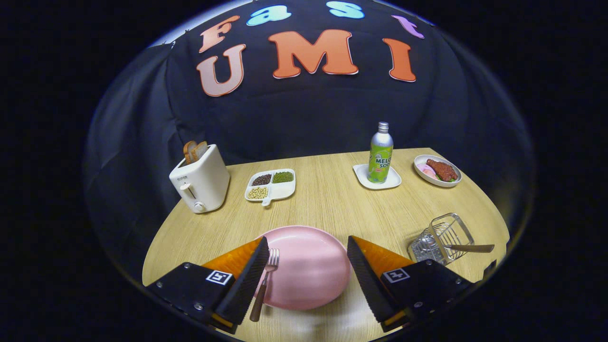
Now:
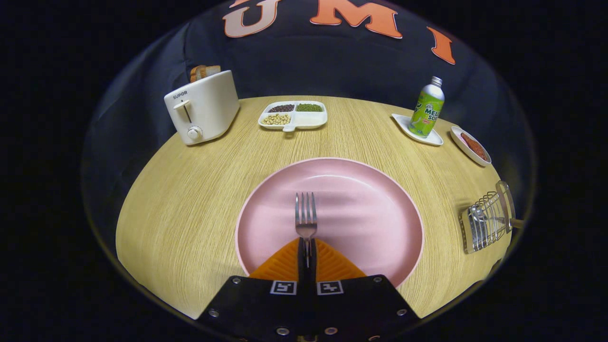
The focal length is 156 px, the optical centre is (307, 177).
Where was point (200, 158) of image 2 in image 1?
[207, 224]
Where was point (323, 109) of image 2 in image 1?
[293, 177]
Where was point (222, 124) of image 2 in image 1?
[218, 198]
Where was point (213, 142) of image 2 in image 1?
[215, 212]
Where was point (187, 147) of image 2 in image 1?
[196, 214]
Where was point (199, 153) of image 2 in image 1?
[206, 220]
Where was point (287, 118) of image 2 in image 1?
[265, 192]
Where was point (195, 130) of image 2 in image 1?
[200, 204]
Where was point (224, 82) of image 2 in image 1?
[213, 161]
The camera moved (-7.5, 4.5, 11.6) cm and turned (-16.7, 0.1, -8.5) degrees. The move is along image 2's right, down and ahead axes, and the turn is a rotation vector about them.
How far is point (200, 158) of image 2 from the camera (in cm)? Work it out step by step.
In image 1: (207, 224)
Lens distortion: too large to triangulate
Depth ~ 25.7 cm
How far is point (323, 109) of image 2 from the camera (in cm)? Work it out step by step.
In image 1: (293, 177)
Lens distortion: too large to triangulate
Depth ~ 36.2 cm
